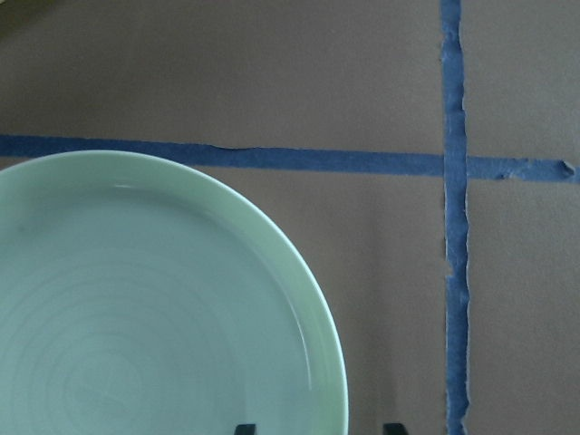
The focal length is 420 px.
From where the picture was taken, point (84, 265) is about 17.0 centimeters away.
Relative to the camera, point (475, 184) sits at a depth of 17.9 centimeters.
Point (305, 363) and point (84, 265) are 9.7 centimeters apart.
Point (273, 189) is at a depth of 17.9 centimeters.
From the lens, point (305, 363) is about 16.2 centimeters away.
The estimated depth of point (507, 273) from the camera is 17.3 centimeters.
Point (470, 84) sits 18.5 centimeters from the camera.
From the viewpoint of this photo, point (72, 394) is 16.4 centimeters away.
